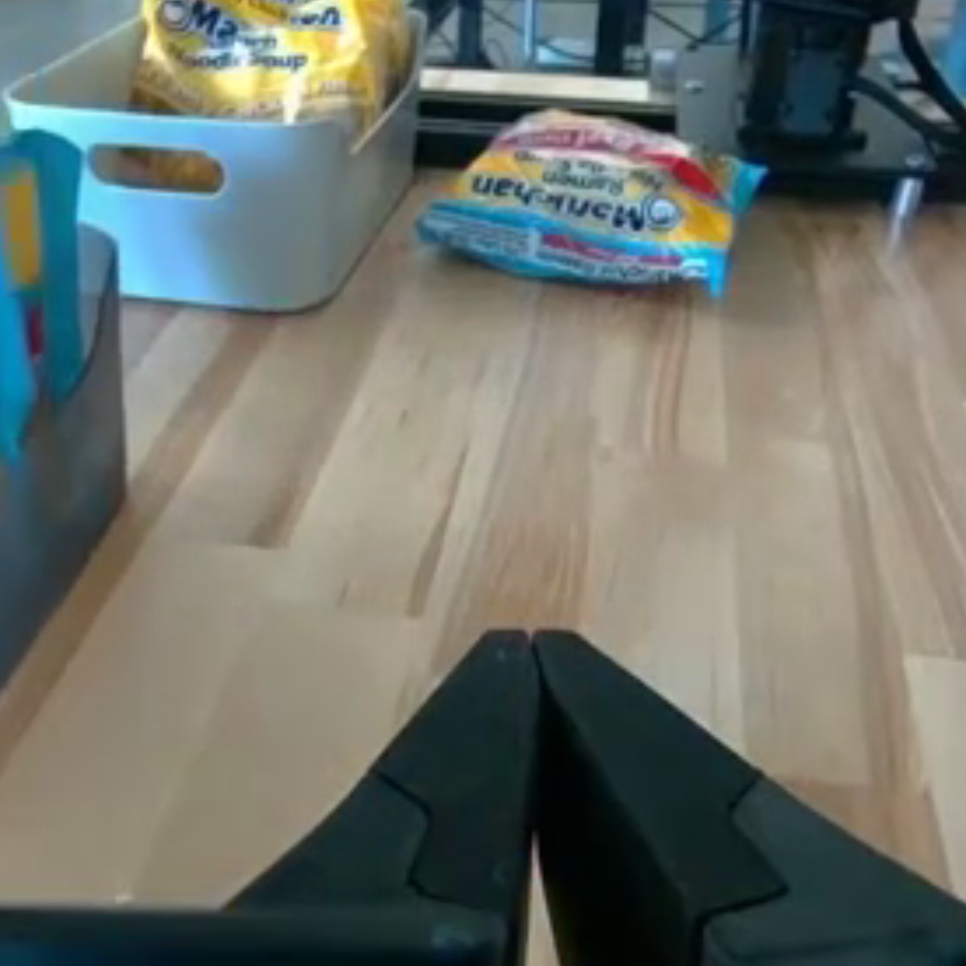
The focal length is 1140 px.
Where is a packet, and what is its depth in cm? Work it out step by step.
Position in the image: (589, 201)
Endpoints: (472, 166), (729, 247)
Size in the image = √((729 - 472)² + (247 - 166)²) = 269 px
Real size ≈ 11.8 cm
Distance from the camera = focal length × real size / size in the image = 1140 × 11.8 / 269 = 50.0 cm
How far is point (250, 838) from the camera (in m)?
0.260
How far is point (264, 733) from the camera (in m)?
0.287
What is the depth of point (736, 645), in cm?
31.3
